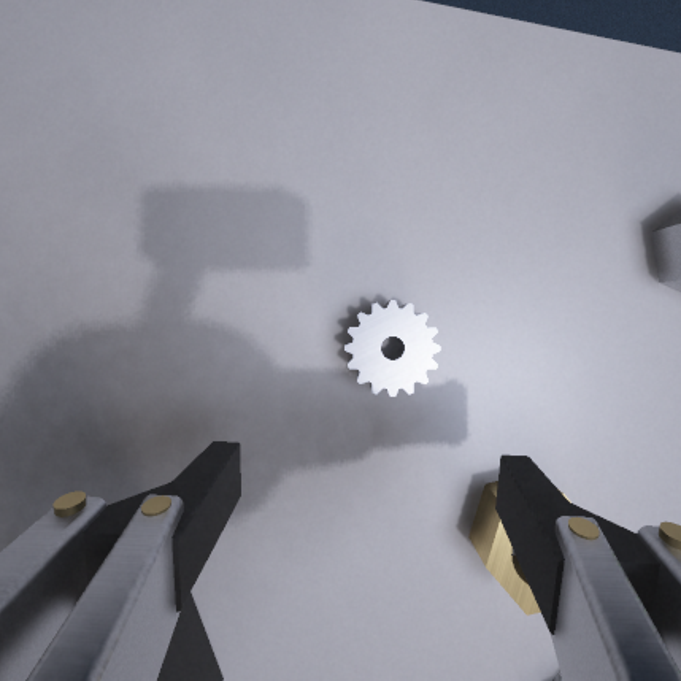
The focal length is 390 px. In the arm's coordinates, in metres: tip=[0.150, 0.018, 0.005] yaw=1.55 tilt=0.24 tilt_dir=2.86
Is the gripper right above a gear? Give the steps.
Gear: at (411, 348)
Spot straight below the gripper: (362, 429)
Gap right in the picture ~ 0.014 m
Gap up in the picture ~ 0.029 m
Picture right, in the arm's axes = (cos(yaw), sin(yaw)) = (cos(1.55), sin(1.55)) = (0.021, 1.000)
Picture up, in the arm's axes = (-sin(yaw), cos(yaw)) = (-1.000, 0.021)
Move = gap right * picture right + gap up * picture up = 0.014 * (0.021, 1.000) + 0.029 * (-1.000, 0.021) = (-0.029, 0.015) m
Goal = tip + move = (0.150, 0.018) + (-0.029, 0.015) = (0.121, 0.033) m
Distance to move = sqrt((-0.029)**2 + 0.015**2) = 0.033 m
Lined up (within 0.02 m)? 0.033 >= 0.02, so no
